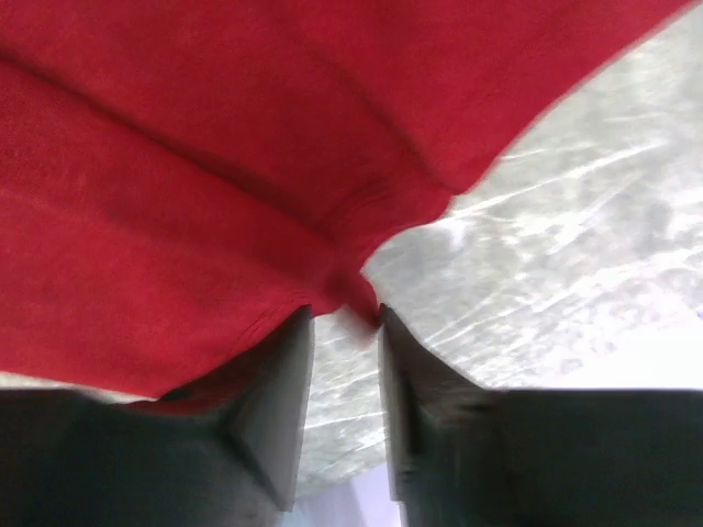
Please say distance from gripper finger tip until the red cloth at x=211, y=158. The red cloth at x=211, y=158 is 2.6 inches away.
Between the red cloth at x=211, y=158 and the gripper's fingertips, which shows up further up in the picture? The red cloth at x=211, y=158 is further up in the picture.
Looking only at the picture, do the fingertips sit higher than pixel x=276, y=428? Yes.
